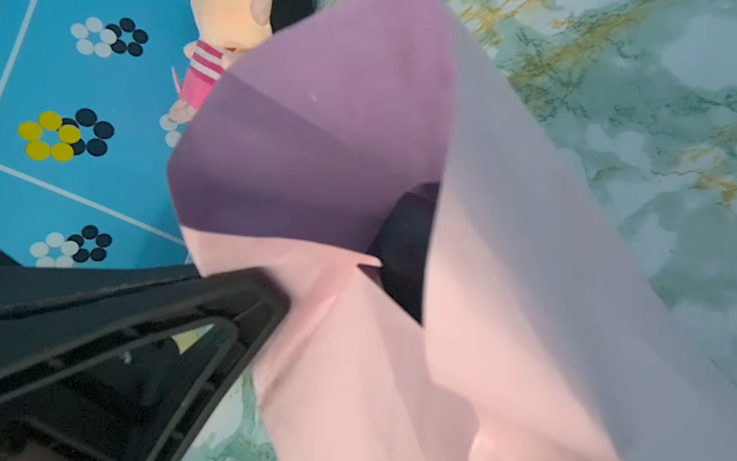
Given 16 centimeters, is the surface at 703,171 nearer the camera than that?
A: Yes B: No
B
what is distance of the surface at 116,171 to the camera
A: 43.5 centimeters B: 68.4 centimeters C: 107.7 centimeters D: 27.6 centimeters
B
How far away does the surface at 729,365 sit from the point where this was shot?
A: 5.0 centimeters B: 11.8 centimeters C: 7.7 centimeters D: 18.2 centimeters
D
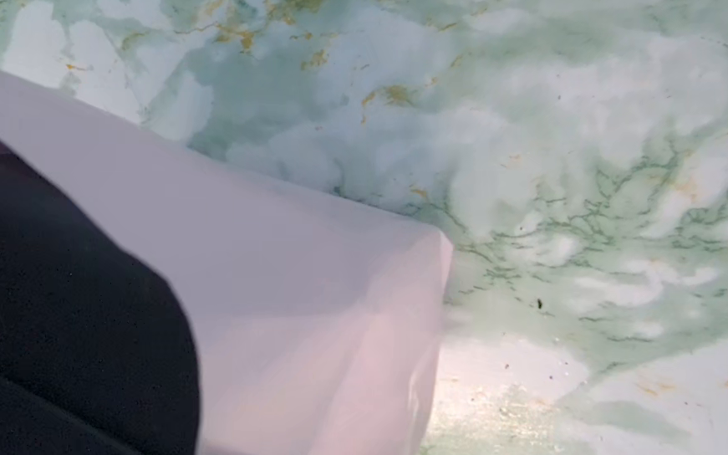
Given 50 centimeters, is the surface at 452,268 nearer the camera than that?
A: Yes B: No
A
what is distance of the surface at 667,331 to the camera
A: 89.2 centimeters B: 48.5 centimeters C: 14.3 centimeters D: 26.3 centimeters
D
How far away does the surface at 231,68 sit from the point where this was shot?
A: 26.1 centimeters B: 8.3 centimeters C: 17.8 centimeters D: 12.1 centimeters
A
